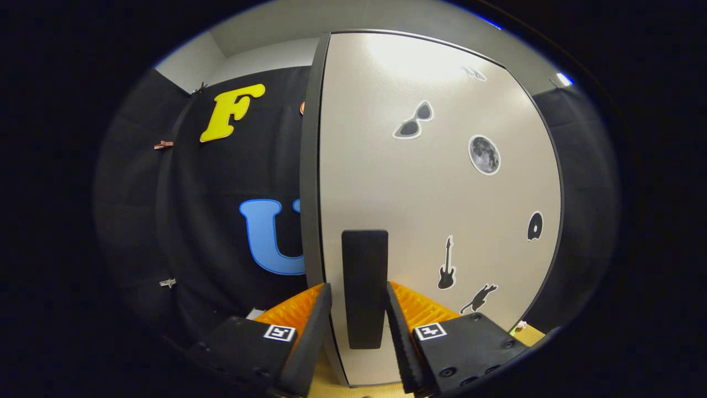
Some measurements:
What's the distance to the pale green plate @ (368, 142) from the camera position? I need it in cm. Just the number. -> pale green plate not visible
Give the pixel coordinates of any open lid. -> not in the image
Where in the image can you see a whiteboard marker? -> whiteboard marker not found
